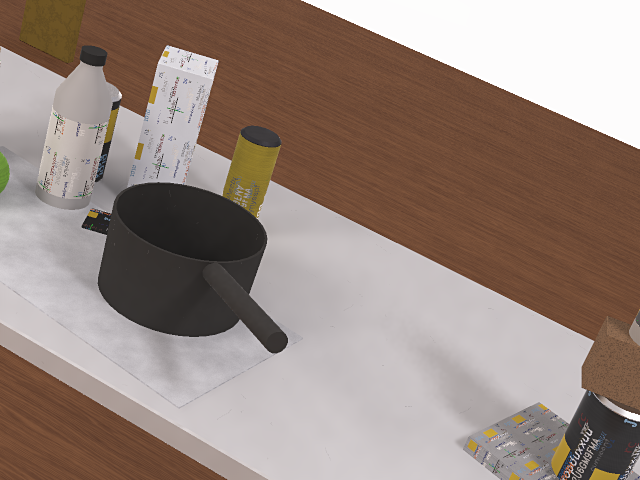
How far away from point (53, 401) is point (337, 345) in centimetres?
134.8

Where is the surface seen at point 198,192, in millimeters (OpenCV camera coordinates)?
(-140, -55, 1275)

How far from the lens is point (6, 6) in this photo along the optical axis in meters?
4.517

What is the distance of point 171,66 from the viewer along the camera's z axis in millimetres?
1319

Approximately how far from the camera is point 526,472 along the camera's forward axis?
111.6 centimetres

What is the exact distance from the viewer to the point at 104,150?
139.9 centimetres

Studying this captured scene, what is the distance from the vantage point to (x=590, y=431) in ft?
3.544

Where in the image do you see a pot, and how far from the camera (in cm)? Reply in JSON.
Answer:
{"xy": [181, 281], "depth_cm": 113.8}

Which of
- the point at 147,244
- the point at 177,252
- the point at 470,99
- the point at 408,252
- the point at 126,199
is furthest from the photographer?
the point at 470,99

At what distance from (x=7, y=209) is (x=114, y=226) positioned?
0.658ft

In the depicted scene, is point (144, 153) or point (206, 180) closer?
point (144, 153)

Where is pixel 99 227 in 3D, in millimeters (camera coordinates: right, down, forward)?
(-262, -15, 1321)

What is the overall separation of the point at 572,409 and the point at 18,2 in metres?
3.842

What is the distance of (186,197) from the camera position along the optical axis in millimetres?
1276

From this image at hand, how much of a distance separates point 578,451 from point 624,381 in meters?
0.089

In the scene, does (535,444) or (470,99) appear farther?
(470,99)

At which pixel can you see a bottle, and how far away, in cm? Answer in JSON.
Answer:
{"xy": [76, 134], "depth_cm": 129.1}

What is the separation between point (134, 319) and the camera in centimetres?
116.8

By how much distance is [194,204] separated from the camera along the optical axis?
4.203ft
